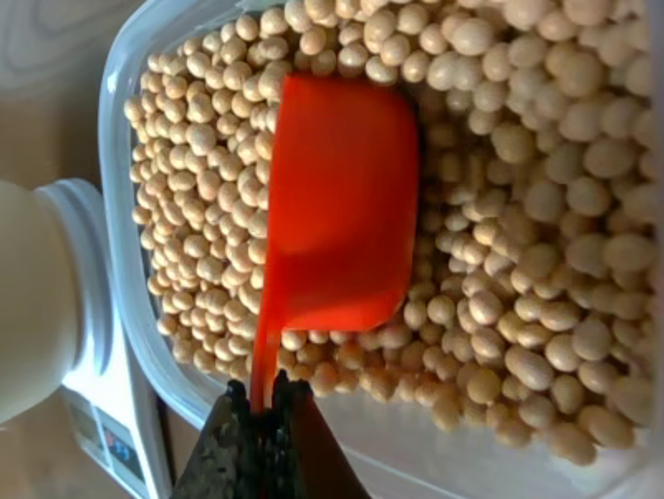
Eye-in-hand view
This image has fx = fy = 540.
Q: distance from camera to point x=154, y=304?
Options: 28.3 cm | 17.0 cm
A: 17.0 cm
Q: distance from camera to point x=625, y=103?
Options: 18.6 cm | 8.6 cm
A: 8.6 cm
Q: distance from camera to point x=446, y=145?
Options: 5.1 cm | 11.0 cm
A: 11.0 cm
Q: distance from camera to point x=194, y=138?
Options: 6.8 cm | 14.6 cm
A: 14.6 cm
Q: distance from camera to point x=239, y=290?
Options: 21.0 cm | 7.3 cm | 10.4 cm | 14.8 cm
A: 14.8 cm
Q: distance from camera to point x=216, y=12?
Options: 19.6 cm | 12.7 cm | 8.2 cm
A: 12.7 cm
